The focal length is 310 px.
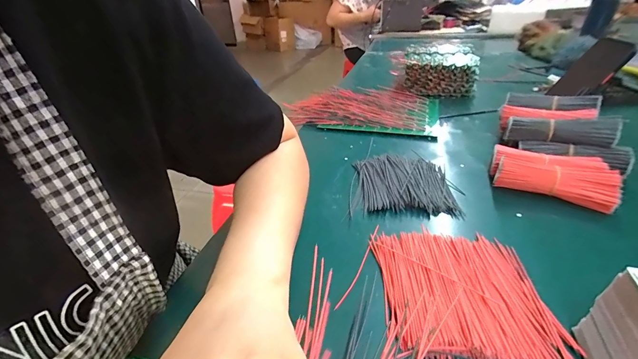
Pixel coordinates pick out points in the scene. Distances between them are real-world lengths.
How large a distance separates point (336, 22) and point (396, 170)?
1.889m

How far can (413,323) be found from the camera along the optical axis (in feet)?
0.777

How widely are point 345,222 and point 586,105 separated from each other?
0.405 meters

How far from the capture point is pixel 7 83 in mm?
129

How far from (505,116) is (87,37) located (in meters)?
0.515

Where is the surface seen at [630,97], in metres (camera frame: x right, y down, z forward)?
(0.639, -0.167, 0.641)

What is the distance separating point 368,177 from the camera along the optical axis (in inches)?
16.74

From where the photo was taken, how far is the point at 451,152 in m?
0.487

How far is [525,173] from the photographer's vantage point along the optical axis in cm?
36.6

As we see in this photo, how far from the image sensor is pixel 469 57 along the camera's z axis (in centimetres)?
66.8

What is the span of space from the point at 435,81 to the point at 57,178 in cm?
68.8

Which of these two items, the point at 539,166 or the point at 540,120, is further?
the point at 540,120

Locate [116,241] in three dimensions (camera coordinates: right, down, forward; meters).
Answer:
(-0.108, 0.033, 0.167)

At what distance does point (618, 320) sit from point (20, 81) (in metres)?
0.348

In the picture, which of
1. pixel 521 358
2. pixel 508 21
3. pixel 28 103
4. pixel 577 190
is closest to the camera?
pixel 28 103

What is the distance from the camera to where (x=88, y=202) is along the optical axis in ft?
0.509

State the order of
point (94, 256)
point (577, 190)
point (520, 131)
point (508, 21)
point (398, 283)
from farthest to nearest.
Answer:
point (508, 21)
point (520, 131)
point (577, 190)
point (398, 283)
point (94, 256)

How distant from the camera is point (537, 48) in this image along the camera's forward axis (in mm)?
951

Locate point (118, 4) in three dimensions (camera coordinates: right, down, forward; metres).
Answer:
(-0.100, -0.087, 0.157)

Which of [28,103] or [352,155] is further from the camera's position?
[352,155]

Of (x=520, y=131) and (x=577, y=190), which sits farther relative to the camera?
(x=520, y=131)

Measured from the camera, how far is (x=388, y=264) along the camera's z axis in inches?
11.52

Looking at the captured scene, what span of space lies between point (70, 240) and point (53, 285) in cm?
2.8
